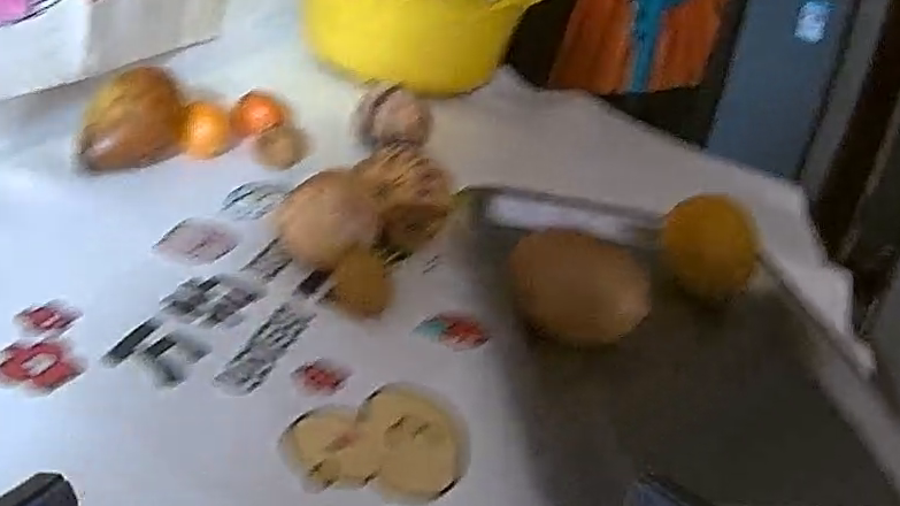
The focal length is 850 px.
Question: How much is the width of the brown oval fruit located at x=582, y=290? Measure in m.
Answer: 0.065 meters

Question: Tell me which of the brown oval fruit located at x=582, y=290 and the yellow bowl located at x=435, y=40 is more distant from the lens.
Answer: the yellow bowl

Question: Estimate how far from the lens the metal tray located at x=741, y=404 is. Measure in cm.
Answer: 35.2 centimeters

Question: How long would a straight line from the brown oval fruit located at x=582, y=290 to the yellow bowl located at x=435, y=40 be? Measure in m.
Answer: 0.324 meters

